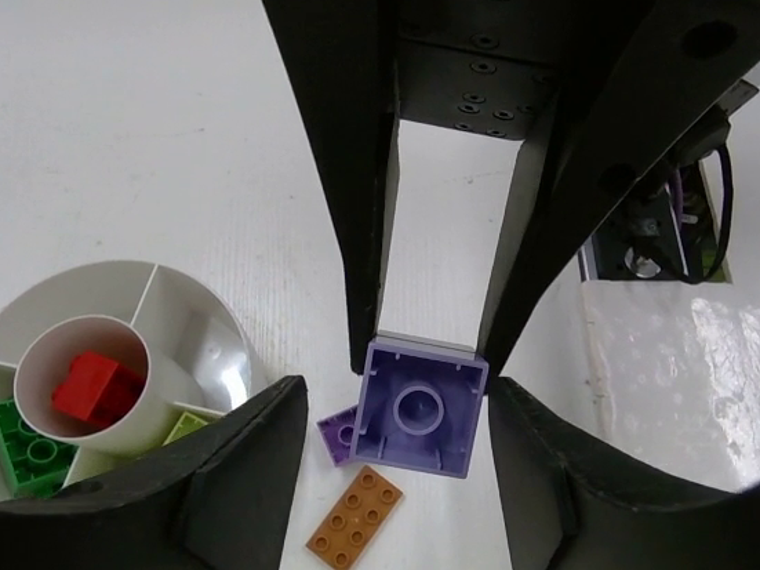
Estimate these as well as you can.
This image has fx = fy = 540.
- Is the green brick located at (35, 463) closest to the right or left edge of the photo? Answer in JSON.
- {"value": "left"}
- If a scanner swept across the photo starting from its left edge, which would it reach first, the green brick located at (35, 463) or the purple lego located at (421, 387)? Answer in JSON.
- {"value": "the green brick"}
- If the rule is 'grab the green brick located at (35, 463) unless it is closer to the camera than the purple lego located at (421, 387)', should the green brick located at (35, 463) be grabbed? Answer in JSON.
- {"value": "yes"}
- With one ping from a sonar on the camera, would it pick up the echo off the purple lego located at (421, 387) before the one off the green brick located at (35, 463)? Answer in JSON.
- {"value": "yes"}
